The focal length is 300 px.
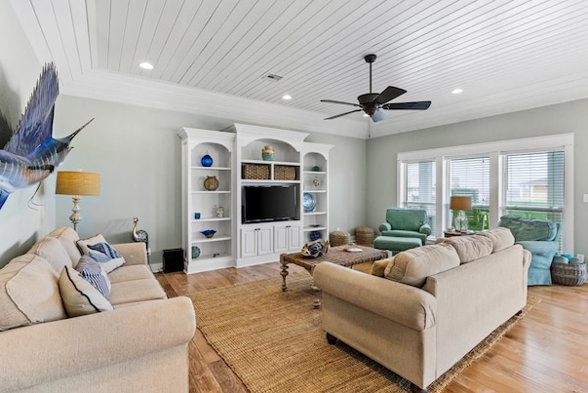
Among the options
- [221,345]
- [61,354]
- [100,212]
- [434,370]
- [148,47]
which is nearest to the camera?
[61,354]

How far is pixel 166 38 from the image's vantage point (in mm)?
3112

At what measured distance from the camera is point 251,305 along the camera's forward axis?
3.37 metres

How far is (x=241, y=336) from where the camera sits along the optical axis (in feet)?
8.78

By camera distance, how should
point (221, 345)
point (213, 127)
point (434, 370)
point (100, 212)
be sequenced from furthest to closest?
point (213, 127)
point (100, 212)
point (221, 345)
point (434, 370)

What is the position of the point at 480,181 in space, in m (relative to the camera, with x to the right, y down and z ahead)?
(3.39, -0.26, 5.36)

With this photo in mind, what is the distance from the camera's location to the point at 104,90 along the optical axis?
4241mm

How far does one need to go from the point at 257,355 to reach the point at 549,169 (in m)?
5.06

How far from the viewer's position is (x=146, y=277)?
2.81m

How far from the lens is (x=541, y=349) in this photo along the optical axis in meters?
2.40

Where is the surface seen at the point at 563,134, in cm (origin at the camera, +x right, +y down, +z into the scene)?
(398, -92, 435)

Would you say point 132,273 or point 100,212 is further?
point 100,212

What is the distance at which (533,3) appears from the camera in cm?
243

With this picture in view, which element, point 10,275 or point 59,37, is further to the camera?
point 59,37

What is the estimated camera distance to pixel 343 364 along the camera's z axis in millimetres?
2214

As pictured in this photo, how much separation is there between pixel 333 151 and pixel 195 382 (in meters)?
5.54

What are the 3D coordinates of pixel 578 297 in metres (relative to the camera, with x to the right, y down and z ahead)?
(3.43, 1.22, 3.52)

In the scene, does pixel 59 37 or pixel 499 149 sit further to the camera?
pixel 499 149

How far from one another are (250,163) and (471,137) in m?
4.08

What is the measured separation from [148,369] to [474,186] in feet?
18.8

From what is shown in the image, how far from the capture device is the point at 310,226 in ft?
20.7

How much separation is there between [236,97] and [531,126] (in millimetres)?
4807

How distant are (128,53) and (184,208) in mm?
2275
